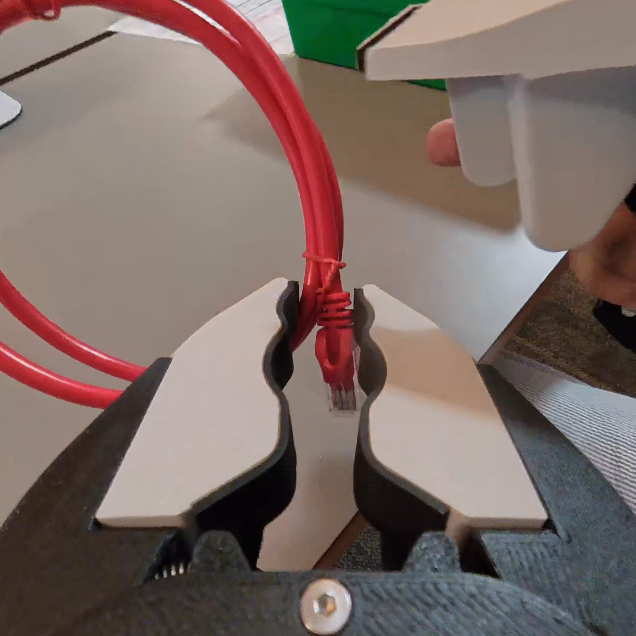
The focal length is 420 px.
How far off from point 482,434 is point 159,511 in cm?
5.5

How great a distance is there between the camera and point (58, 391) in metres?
0.127

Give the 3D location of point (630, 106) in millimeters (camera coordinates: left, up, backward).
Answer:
(-69, 46, -90)

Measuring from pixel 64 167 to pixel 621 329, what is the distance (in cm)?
40.8

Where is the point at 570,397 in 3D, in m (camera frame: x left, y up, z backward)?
(-0.181, -0.057, -0.296)

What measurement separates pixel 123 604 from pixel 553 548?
0.056 m

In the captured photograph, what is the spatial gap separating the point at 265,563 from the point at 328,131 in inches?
11.89

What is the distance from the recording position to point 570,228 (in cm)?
10.6

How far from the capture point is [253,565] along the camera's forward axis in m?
0.166

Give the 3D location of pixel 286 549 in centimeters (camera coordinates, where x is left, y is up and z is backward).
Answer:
(1.2, -9.2, -16.9)

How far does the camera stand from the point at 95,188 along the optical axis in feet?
1.108

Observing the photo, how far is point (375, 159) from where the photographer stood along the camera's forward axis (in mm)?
311

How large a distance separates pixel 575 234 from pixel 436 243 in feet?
0.492

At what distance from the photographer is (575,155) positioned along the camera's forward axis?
0.096 m

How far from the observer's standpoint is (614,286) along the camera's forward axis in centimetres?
15.2

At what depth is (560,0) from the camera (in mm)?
76

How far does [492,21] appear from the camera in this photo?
8.1cm
